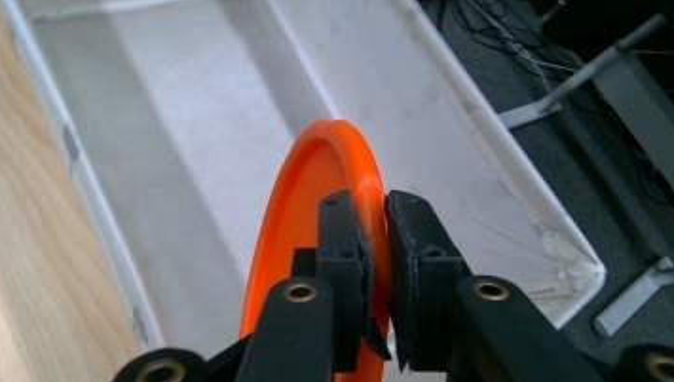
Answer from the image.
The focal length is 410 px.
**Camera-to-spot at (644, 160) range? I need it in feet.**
5.8

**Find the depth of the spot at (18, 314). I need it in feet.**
1.1

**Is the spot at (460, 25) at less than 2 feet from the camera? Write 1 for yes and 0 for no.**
0

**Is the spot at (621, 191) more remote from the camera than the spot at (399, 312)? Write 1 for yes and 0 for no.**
1

